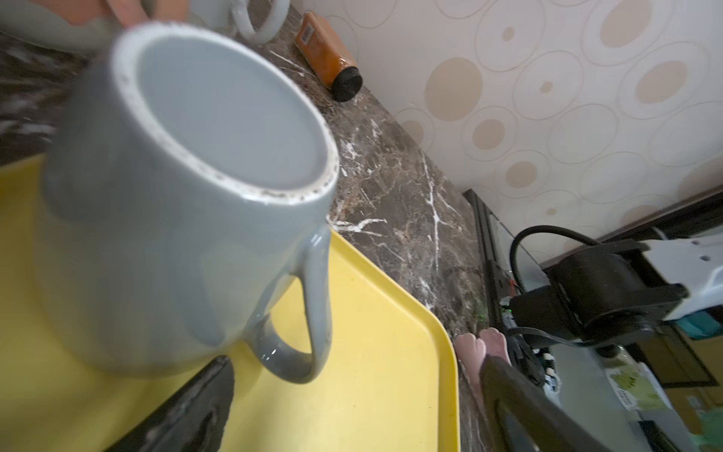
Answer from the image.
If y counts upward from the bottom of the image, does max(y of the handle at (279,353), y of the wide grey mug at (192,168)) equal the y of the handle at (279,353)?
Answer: No.
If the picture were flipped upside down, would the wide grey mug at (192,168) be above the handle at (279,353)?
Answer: No.
